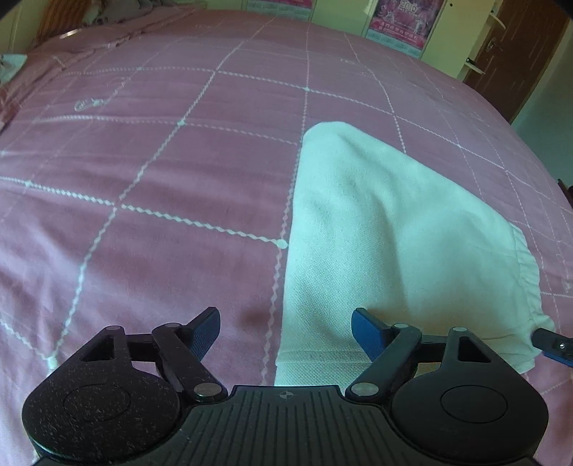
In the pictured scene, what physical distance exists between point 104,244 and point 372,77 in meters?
0.581

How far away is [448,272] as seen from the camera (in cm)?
21.4

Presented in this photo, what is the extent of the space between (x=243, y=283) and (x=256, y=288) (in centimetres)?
1.1

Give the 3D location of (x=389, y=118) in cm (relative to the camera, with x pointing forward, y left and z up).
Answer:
(39.0, -17.4, 21.8)

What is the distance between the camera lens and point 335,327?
17.3 cm

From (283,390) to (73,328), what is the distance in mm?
177

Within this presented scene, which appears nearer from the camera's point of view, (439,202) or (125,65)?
(439,202)

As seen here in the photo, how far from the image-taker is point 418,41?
47.59 inches

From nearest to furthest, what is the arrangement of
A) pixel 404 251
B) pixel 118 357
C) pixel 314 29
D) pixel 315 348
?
1. pixel 118 357
2. pixel 315 348
3. pixel 404 251
4. pixel 314 29

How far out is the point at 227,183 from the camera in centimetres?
25.0

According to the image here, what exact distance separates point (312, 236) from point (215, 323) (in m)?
0.105

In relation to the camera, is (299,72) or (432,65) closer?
(299,72)

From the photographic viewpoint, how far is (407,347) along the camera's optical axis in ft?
0.271

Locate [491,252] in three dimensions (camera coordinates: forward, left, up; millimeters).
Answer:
(231, -226, -5)

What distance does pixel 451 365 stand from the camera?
64 millimetres

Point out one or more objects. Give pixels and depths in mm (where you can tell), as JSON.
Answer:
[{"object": "brown door", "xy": [519, 57]}, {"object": "cream-white pants", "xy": [390, 233], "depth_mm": 230}, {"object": "pink bed", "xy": [161, 172], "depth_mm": 242}]

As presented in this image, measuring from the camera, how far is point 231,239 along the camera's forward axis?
215 mm

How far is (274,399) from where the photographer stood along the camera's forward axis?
59 millimetres
